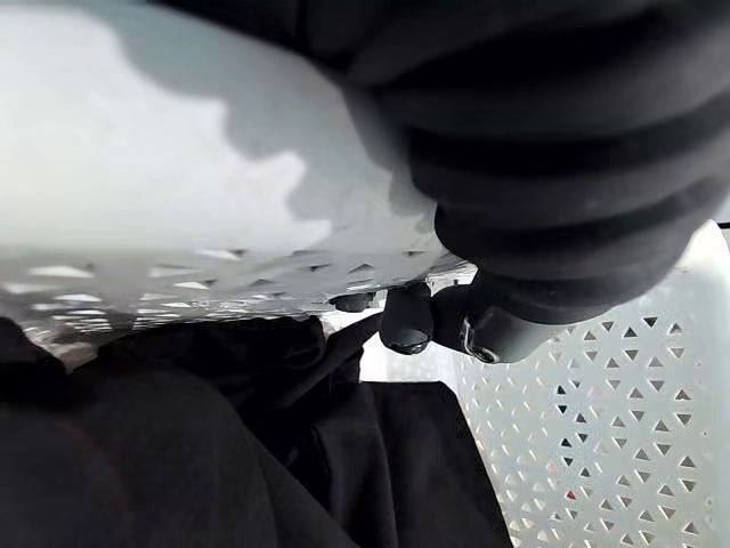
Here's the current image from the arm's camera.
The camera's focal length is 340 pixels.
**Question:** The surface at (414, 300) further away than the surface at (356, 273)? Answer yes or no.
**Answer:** Yes

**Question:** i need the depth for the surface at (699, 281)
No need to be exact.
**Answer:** 5 inches

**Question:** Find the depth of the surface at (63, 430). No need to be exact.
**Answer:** 3 inches

